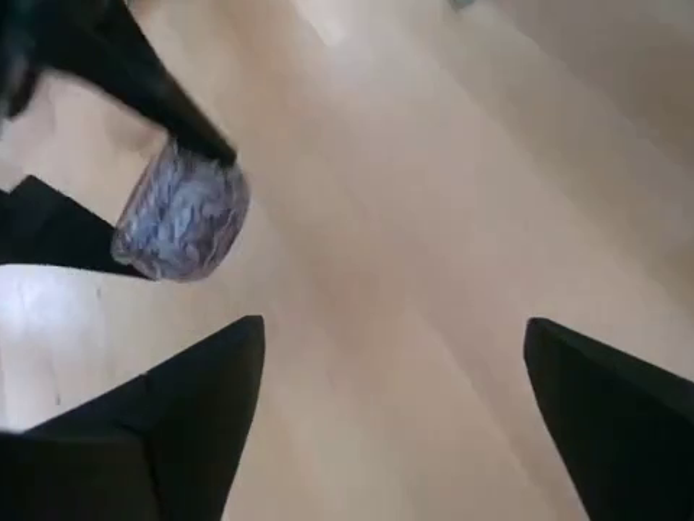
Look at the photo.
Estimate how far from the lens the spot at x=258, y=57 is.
0.363 m.

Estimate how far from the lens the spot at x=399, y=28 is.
0.316 m.

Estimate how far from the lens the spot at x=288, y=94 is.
0.335 m.

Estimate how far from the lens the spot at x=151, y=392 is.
0.069 m.

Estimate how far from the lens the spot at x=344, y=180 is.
0.289 m.

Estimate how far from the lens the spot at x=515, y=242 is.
0.235 m.

